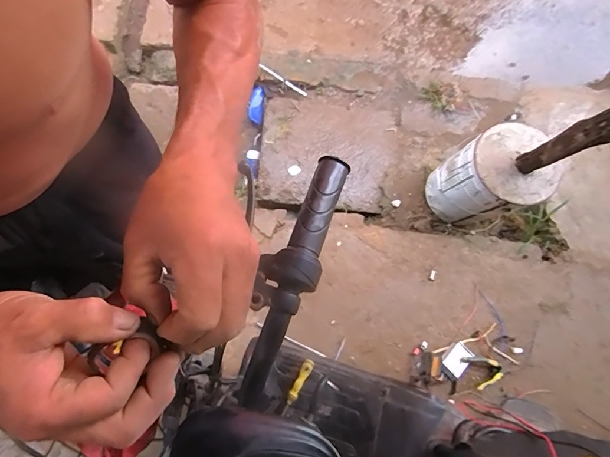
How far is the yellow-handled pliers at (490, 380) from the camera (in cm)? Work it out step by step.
Edge pixels: (463, 357), (481, 390)
True size parallel to the image plane ≈ 12.8 cm
Size in pixels = sqrt((481 - 463)^2 + (390 - 357)^2) = 38 px
Focal length ≈ 380 px
Depth = focal length * true size / size in pixels = 380 * 12.8 / 38 = 128.0 cm
